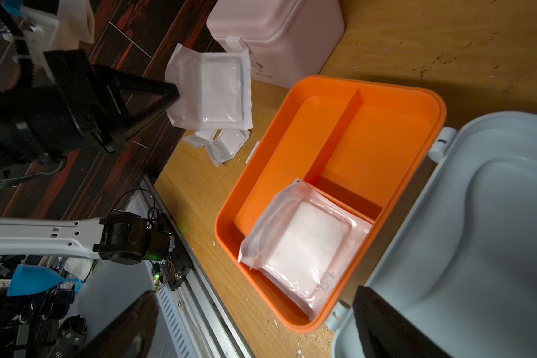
| gripper tip distance to the orange tray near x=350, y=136 (centimeters) | 18.9 |
| TCP to the lid near x=458, y=274 along tool axis (centimeters) | 4.2 |
| side shift to align with the lid near x=458, y=274 (centimeters) | 14.5 to the right |
